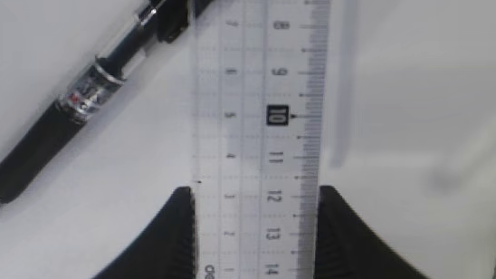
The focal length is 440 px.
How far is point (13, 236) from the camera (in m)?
0.158
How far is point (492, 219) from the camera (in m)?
0.181
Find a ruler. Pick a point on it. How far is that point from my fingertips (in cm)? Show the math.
Where the fingertips would meet: pixel (251, 199), depth ≈ 12.1 cm
Ruler: pixel (261, 39), depth ≈ 9.6 cm
Forward = object depth − fingertip depth = 9.6 − 12.1 = -2.5 cm
Right of the fingertips ≈ 0.2 cm
Down from the fingertips ≈ -4.0 cm
Straight-line distance = √(forward² + right² + down²) = √((-2.5)² + 0.2² + (-4.0)²) = 4.7 cm
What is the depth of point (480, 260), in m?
0.188
